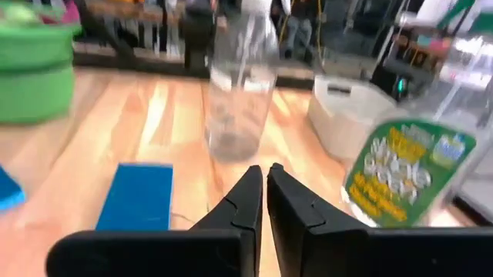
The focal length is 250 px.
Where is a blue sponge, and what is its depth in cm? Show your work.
Position in the image: (137, 205)
Edges: (107, 196), (170, 199)
Size in the image = √((170 − 107)² + (199 − 196)²) = 63 px
Actual size ≈ 6.4 cm
Depth = focal length × actual size ÷ size in the image = 250 × 6.4 ÷ 63 = 25.4 cm
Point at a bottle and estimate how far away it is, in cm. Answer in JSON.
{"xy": [428, 143], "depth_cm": 23.7}
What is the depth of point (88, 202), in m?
0.26
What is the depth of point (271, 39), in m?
0.28
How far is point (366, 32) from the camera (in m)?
4.57
